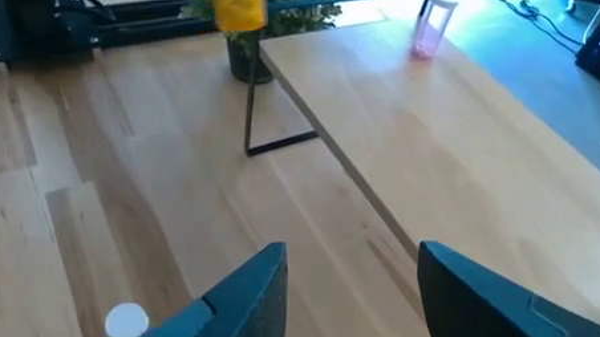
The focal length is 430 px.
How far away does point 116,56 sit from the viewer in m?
0.584

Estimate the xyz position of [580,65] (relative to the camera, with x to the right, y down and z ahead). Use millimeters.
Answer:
(1681, -616, 2504)

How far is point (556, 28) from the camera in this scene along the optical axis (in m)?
2.731

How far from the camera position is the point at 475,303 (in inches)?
2.86

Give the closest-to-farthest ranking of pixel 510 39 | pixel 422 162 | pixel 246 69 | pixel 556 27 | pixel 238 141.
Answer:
pixel 422 162 → pixel 238 141 → pixel 246 69 → pixel 510 39 → pixel 556 27

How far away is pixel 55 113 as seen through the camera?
500mm

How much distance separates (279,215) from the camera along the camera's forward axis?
45.0 centimetres

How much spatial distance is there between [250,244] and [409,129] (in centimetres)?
19.0

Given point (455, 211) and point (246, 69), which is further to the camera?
point (246, 69)

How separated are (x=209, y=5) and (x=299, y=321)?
1.107 ft

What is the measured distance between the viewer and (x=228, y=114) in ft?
1.775

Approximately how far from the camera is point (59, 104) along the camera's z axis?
1.679 feet

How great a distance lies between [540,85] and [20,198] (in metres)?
2.483

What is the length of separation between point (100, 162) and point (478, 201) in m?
0.377

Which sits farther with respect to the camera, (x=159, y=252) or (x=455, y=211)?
(x=159, y=252)

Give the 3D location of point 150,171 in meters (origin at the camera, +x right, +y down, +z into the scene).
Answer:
(-0.158, 0.004, 0.465)

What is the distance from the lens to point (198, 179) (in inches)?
18.39

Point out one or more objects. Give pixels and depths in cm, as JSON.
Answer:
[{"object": "white-capped bottle", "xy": [126, 324], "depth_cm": 29.5}]
